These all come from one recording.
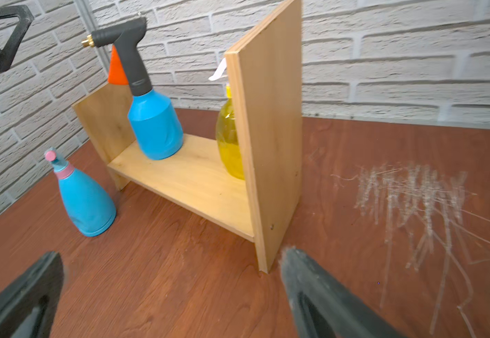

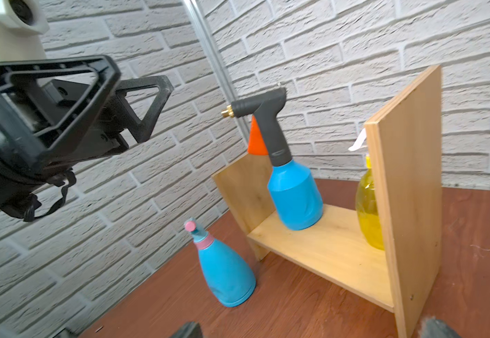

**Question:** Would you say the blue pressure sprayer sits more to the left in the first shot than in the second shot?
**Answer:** Yes

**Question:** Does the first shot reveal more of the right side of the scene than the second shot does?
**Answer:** Yes

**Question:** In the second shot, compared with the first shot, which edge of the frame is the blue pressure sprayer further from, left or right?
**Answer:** Left

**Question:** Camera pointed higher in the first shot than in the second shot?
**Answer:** No

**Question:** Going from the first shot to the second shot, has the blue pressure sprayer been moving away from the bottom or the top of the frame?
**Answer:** The top

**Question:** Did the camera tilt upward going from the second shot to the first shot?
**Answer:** No

